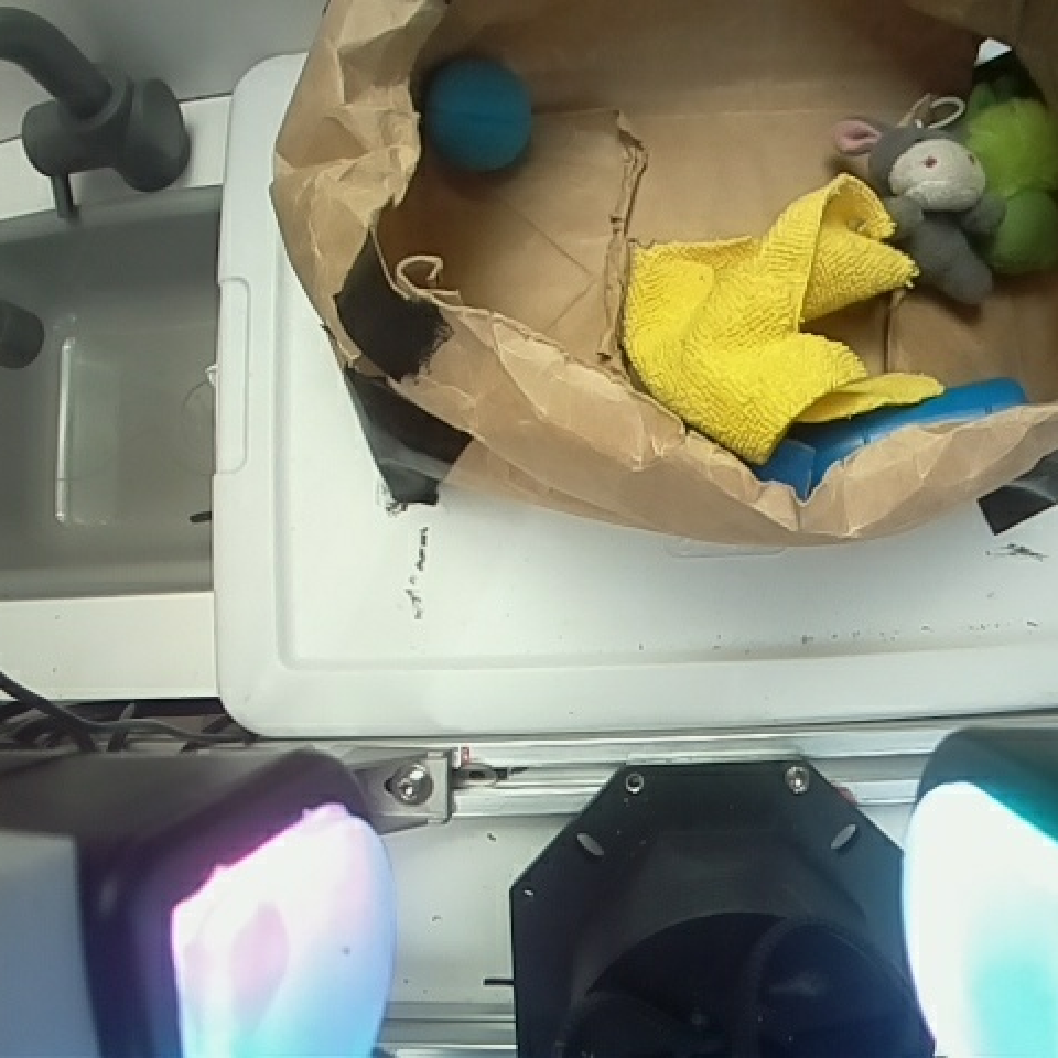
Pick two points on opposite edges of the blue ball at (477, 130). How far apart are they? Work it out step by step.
Actual size ≈ 4.3 cm
Opposite edges: (477, 56), (477, 173)
Size in the image = 173 - 56 = 117 px
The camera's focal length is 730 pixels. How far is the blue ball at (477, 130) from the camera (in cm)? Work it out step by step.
Depth = focal length · actual size / size in the image = 730 · 4.3 / 117 = 26.8 cm
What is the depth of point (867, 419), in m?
0.238
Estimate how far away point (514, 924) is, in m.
0.257
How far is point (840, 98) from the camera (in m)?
0.289
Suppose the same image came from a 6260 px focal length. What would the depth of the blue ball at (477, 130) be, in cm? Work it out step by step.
Depth = focal length · actual size / size in the image = 6260 · 4.3 / 117 = 230.1 cm
